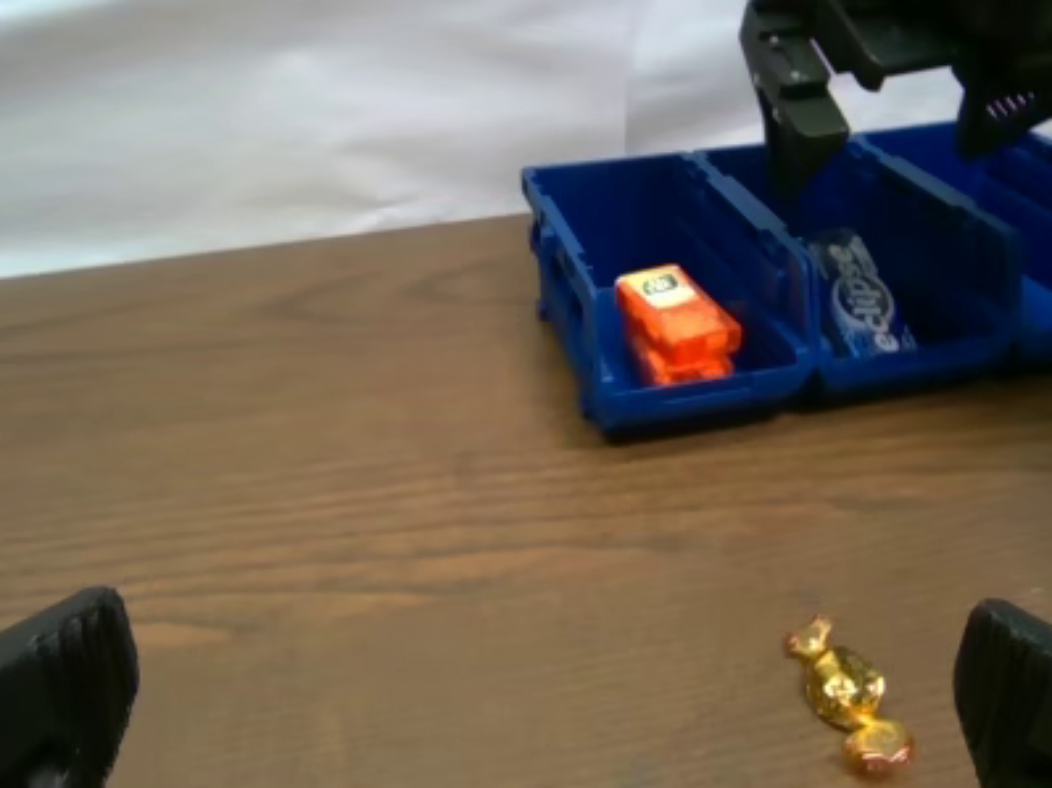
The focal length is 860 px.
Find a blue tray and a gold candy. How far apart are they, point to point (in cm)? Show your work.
Blue tray: at (1048, 227), depth ≈ 47.7 cm
Gold candy: at (842, 678), depth ≈ 27.2 cm
Gap across the image ≈ 25.6 cm
Depth gap = 47.7 - 27.2 = 20.5 cm
Total distance = √(gap across the image² + depth gap²) = √(25.6² + 20.5²) = 32.8 cm
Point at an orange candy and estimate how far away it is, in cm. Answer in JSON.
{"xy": [684, 330], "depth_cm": 39.7}
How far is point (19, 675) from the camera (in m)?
0.081
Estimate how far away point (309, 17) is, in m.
0.537
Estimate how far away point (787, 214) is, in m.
0.521
